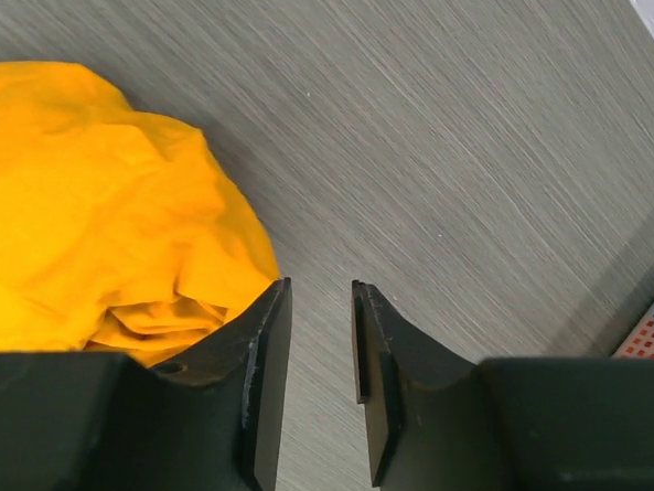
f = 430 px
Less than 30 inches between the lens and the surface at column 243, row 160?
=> Yes.
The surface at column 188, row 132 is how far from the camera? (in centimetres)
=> Around 24.7 centimetres.
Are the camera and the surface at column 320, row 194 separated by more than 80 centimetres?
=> No.
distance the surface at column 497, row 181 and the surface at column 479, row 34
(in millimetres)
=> Around 119 millimetres.
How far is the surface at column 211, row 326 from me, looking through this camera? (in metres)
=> Around 0.285 metres.
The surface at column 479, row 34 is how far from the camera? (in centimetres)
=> Around 33.8 centimetres.
